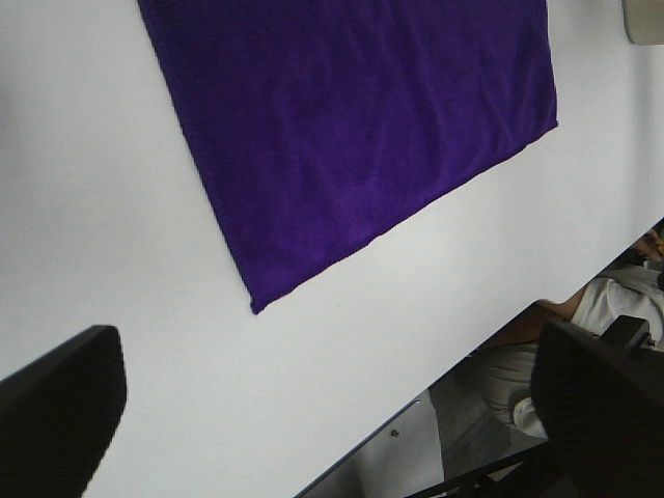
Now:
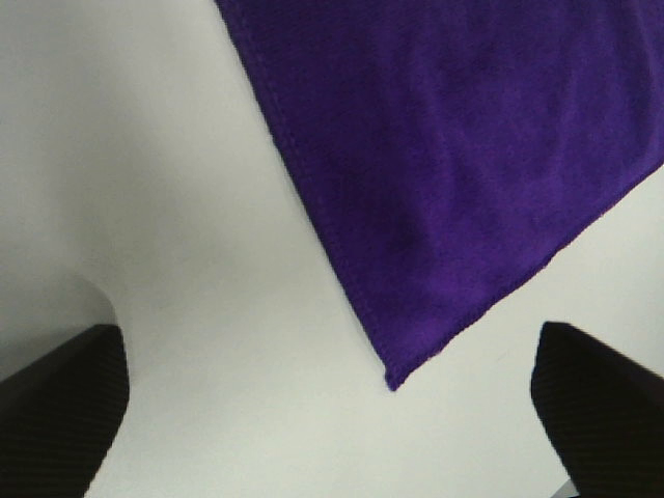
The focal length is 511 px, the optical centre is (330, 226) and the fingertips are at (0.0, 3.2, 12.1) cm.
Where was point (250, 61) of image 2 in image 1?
[171, 82]
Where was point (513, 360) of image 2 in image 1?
[346, 308]
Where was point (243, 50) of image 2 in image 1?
[166, 75]
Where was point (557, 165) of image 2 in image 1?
[374, 177]
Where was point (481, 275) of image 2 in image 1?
[321, 243]
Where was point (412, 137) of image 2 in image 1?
[273, 143]
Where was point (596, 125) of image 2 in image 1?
[401, 154]
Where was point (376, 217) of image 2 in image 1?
[247, 190]
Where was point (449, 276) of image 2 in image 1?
[297, 239]
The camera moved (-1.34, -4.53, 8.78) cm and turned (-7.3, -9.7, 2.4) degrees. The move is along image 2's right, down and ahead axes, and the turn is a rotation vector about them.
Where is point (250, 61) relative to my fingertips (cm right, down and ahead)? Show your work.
Match in image 1: (171, 82)
Lens distortion: small
With the camera's turn undone = (171, 82) rotated by (7.3, 9.7, -2.4) degrees = (250, 21)
Parallax in y = 21 − 61 = -40 px
Pixels from centre = 21 − 226 = -205 px
Depth = (focal length × move down − pixels from centre × move ahead) ÷ parallax = (511 × (-4.53) − (-205) × 8.78) ÷ (-40) = (-2314.83 − (-1799.9)) ÷ (-40) = -514.93 ÷ (-40) = 12.9 cm
Right of the camera = (x − centre x) × depth ÷ focal length = (250 − 330) × 12.9 ÷ 511 = -2.0 cm
Down from the camera = (y − centre y) × depth ÷ focal length = (61 − 226) × 12.9 ÷ 511 = -4.2 cm
Offset = (right, down, depth) − fingertips = (-2.0, -4.2, 12.9) − (0.0, 3.2, 12.1) = (-2.0, -7.4, 0.8) cm
Between the fingers? no
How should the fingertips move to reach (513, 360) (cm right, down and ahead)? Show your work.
Match in image 1: (346, 308)
Lens distortion: small
With the camera's turn undone = (346, 308) rotated by (7.3, 9.7, -2.4) degrees = (435, 240)
Parallax in y = 240 − 360 = -120 px
Pixels from centre = 240 − 226 = 14 px
Depth = (focal length × move down − pixels from centre × move ahead) ÷ parallax = (511 × (-4.53) − 14 × 8.78) ÷ (-120) = (-2314.83 − 122.92) ÷ (-120) = -2437.75 ÷ (-120) = 20.3 cm
Right of the camera = (x − centre x) × depth ÷ focal length = (513 − 330) × 20.3 ÷ 511 = 7.3 cm
Down from the camera = (y − centre y) × depth ÷ focal length = (360 − 226) × 20.3 ÷ 511 = 5.3 cm
Offset = (right, down, depth) − fingertips = (7.3, 5.3, 20.3) − (0.0, 3.2, 12.1) = (7.3, 2.1, 8.2) cm
Between the fingers? no
